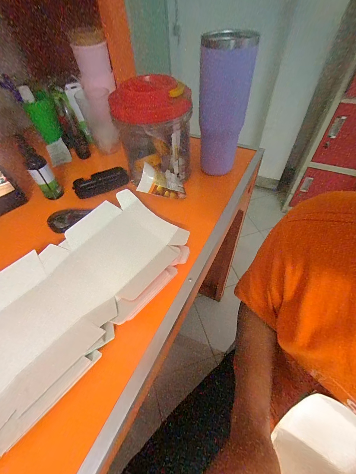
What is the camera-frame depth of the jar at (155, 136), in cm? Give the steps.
Edges: (150, 74), (150, 193)
Real size across the line of sight ≈ 21.4 cm
Size in pixels = 193 - 74 = 119 px
Focal length ≈ 210 px
Distance = focal length * real size / size in pixels = 210 * 21.4 / 119 = 37.8 cm
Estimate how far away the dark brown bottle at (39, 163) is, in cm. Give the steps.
Edges: (18, 133), (56, 199)
Real size across the line of sight ≈ 14.5 cm
Size in pixels = sqrt((56 - 18)^2 + (199 - 133)^2) = 76 px
Distance = focal length * real size / size in pixels = 210 * 14.5 / 76 = 40.1 cm
